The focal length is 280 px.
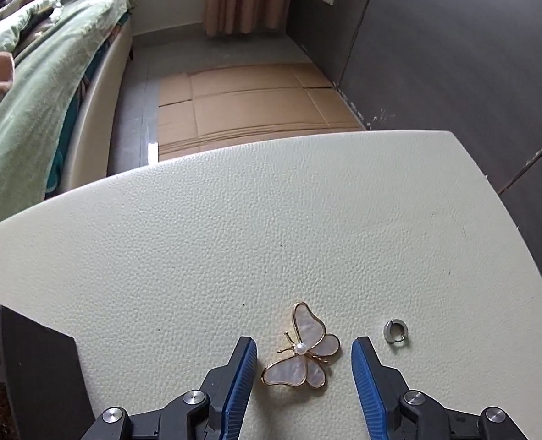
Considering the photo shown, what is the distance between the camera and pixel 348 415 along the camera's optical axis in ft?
0.343

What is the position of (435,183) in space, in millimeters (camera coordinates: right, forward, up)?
(122, 187, 32)

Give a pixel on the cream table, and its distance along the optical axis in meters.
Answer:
(254, 236), 0.152 meters

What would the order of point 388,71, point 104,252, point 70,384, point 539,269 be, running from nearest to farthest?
point 70,384 < point 104,252 < point 539,269 < point 388,71

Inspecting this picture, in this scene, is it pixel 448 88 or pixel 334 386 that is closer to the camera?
pixel 334 386

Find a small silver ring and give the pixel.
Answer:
[396, 333]

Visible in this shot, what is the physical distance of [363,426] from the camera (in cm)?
10.1

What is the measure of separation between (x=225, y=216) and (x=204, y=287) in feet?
0.138

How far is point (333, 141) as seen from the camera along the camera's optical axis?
199mm

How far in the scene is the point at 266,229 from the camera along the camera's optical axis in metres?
0.155

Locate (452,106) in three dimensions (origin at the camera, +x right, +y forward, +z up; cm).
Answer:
(42.4, 55.0, 30.3)

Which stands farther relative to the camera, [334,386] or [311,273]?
[311,273]

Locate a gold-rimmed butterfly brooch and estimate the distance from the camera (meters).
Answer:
(302,355), 0.116 meters

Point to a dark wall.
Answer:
(506,67)

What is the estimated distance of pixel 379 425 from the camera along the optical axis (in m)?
0.058

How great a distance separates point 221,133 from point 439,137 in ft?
2.396

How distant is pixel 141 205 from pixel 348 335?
13.7 cm

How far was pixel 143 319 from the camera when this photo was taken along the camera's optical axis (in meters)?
0.123

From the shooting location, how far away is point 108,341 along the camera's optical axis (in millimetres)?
115

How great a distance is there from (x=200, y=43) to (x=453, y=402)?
1608mm

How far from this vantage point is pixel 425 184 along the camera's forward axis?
0.186m

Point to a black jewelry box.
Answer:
(41, 387)
